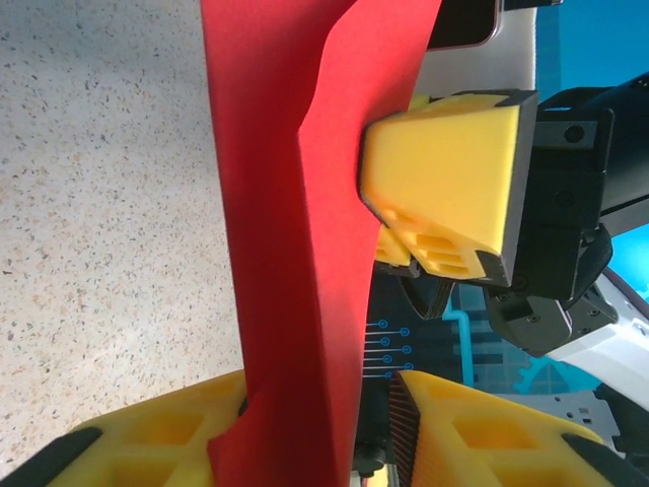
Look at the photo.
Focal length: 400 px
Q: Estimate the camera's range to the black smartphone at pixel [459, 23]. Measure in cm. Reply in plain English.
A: Approximately 14.4cm.
